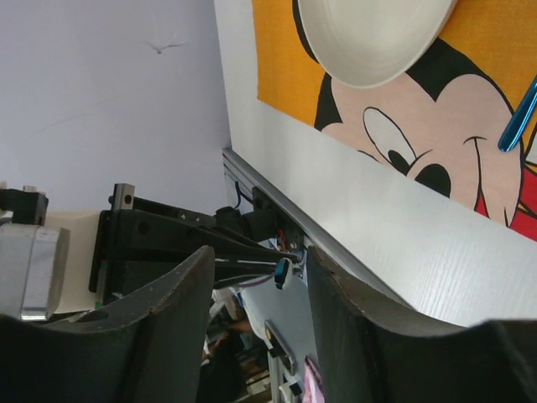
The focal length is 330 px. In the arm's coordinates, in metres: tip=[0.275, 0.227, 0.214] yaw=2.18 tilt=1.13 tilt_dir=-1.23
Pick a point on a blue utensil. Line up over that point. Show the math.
Blue utensil: at (512, 134)
Spot straight below the gripper: (522, 160)
Gap right in the picture ≈ -0.014 m
Gap up in the picture ≈ 0.013 m
Picture right, in the arm's axes = (cos(yaw), sin(yaw)) = (cos(2.18), sin(2.18)) = (-0.572, 0.820)
Picture up, in the arm's axes = (-sin(yaw), cos(yaw)) = (-0.820, -0.572)
Move = gap right × picture right + gap up × picture up = -0.014 × (-0.572, 0.820) + 0.013 × (-0.820, -0.572) = (-0.003, -0.019) m
New position = tip + move = (0.275, 0.227) + (-0.003, -0.019) = (0.272, 0.208) m
Length of the move = √((-0.003)² + (-0.019)²) = 0.019 m
Lined up before the move (within 0.02 m)? 0.019 < 0.02, so yes
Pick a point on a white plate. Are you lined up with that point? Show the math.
White plate: at (364, 41)
Spot straight below the gripper: (522, 160)
Gap right in the picture ≈ -0.171 m
Gap up in the picture ≈ 0.047 m
Picture right, in the arm's axes = (cos(yaw), sin(yaw)) = (cos(2.18), sin(2.18)) = (-0.572, 0.820)
Picture up, in the arm's axes = (-sin(yaw), cos(yaw)) = (-0.820, -0.572)
Move = gap right × picture right + gap up × picture up = -0.171 × (-0.572, 0.820) + 0.047 × (-0.820, -0.572) = (0.059, -0.167) m
New position = tip + move = (0.275, 0.227) + (0.059, -0.167) = (0.334, 0.060) m
Length of the move = √(0.059² + (-0.167)²) = 0.177 m
Lined up (within 0.02 m)? 0.177 ≥ 0.02, so no
